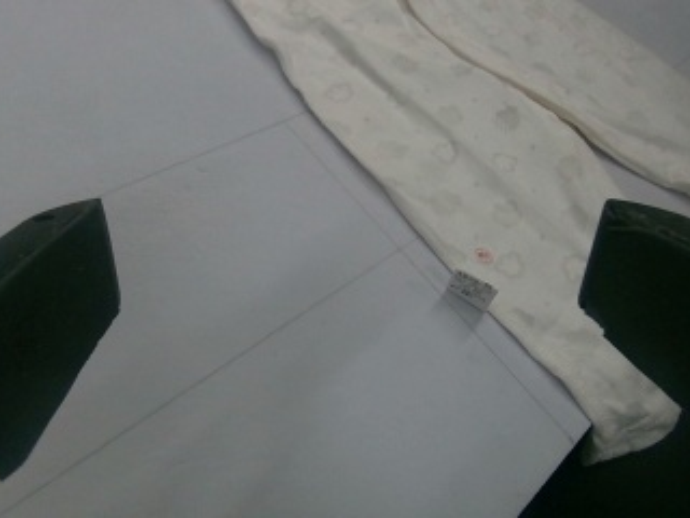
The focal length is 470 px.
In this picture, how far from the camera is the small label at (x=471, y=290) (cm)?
20.4 cm
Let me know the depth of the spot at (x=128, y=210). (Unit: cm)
19.6 cm
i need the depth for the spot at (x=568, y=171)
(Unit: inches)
10.5 in
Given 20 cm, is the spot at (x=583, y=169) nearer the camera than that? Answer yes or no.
No
